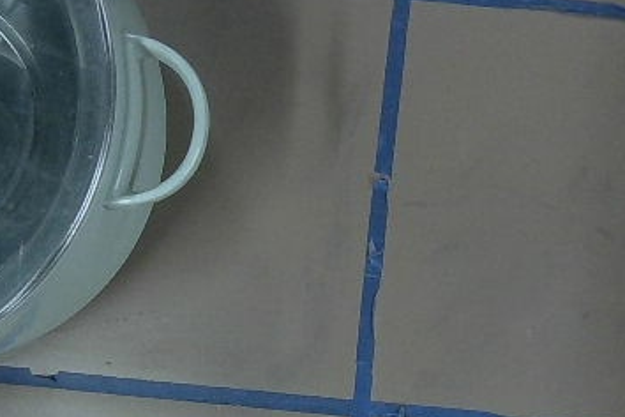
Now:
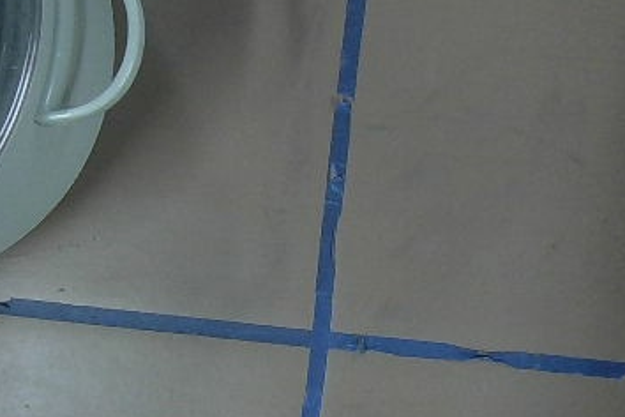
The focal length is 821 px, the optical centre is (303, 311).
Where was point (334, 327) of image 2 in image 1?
[375, 397]
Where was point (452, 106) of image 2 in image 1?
[485, 184]
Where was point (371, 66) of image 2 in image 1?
[407, 146]
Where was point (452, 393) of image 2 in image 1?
out of view
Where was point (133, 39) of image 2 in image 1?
[199, 128]
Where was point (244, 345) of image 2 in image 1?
[286, 415]
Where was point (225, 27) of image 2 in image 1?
[267, 111]
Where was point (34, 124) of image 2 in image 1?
[102, 208]
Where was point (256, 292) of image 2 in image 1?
[298, 363]
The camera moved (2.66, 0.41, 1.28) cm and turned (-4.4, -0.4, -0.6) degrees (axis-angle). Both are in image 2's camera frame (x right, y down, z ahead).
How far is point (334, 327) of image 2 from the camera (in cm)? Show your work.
Match in image 1: (375, 397)
Lens distortion: small
Without the rotation = (375, 397) rotated by (4.4, 0.4, 0.6) degrees = (380, 334)
Shift in x = 380 - 334 = 46 px
Pixels from centre = 380 - 303 = 77 px
Depth = (focal length * move right - pixels from centre * move ahead) / shift = (821 * 2.66 - 77 * 1.28) / 46 = (2183.86 - 98.56) / 46 = 2085.3 / 46 = 45.3 cm
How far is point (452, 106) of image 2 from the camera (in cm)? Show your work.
Match in image 1: (485, 184)
Lens distortion: small
Without the rotation = (485, 184) rotated by (4.4, 0.4, 0.6) degrees = (495, 120)
Shift in x = 495 - 452 = 43 px
Pixels from centre = 495 - 303 = 192 px
Depth = (focal length * move right - pixels from centre * move ahead) / shift = (821 * 2.66 - 192 * 1.28) / 43 = (2183.86 - 245.76) / 43 = 1938.1 / 43 = 45.1 cm
